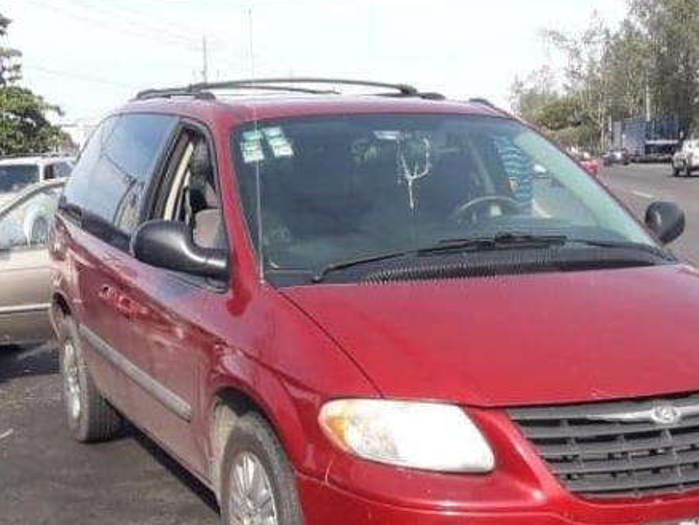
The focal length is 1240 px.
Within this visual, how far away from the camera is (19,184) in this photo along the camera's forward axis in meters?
19.0

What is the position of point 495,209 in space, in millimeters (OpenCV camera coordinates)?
(548, -197, 4677)

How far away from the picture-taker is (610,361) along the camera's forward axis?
3.54 meters

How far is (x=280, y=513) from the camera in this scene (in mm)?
3731

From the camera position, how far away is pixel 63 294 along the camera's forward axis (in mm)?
6659

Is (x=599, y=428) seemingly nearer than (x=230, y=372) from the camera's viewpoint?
Yes

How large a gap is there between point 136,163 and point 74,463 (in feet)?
5.24

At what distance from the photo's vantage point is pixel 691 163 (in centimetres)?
5013

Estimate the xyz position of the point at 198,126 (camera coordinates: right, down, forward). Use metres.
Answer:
(-0.61, -0.55, 5.03)

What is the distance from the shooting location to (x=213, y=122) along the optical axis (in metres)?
4.93

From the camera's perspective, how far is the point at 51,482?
229 inches

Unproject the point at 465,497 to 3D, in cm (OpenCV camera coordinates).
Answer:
(31, 63, 333)

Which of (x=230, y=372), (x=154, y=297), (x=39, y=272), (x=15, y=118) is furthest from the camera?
(x=15, y=118)

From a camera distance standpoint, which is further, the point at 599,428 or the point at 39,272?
the point at 39,272

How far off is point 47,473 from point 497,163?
107 inches

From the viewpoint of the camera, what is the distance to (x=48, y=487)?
5.74 metres

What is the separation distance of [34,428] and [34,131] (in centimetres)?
3743

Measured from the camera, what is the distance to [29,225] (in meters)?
8.38

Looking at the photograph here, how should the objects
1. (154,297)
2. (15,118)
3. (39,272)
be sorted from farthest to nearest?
(15,118), (39,272), (154,297)

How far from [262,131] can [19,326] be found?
150 inches

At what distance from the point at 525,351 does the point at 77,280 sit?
323 centimetres

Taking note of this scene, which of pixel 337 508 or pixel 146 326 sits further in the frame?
pixel 146 326

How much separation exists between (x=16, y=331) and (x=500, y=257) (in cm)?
466
